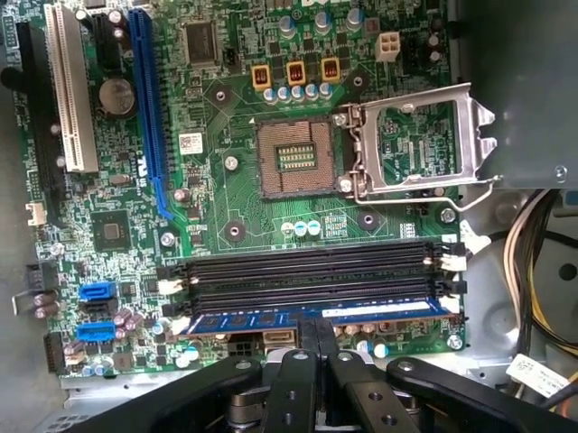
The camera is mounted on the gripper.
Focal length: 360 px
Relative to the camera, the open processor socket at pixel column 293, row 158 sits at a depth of 19.7cm.
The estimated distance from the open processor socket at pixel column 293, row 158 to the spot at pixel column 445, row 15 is 11.0cm.
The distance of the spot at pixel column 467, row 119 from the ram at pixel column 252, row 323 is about 14.8cm.
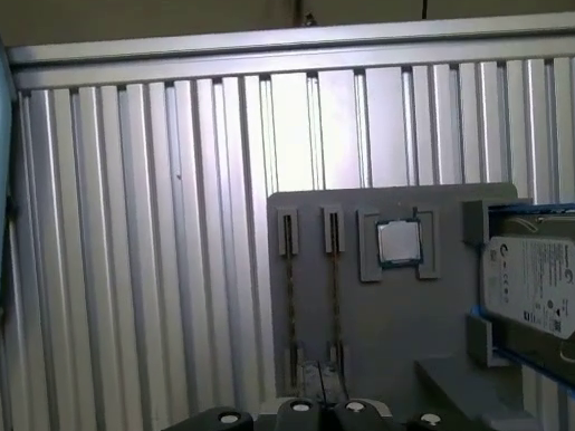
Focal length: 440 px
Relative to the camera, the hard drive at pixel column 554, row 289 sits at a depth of 26.3cm.
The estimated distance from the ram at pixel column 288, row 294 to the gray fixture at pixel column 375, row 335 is 8.0cm.
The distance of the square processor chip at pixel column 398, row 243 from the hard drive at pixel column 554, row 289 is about 11.6cm.
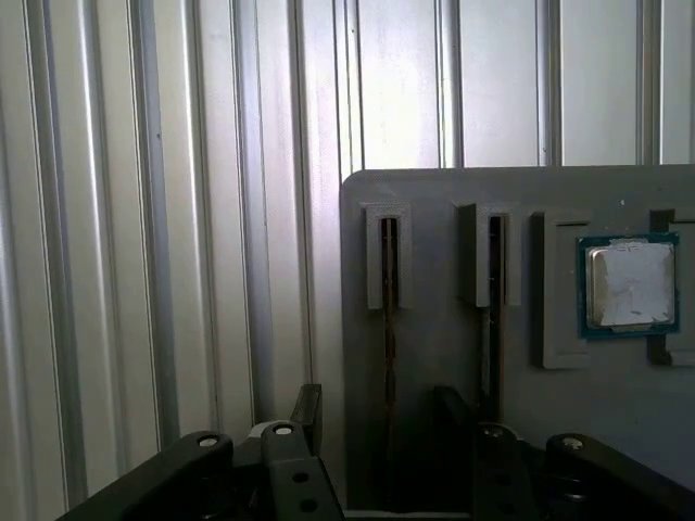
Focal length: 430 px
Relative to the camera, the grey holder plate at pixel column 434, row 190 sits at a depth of 16.1cm.
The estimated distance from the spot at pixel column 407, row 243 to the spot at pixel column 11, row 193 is 15.5cm.
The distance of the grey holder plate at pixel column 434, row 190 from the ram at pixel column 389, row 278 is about 3.9cm.
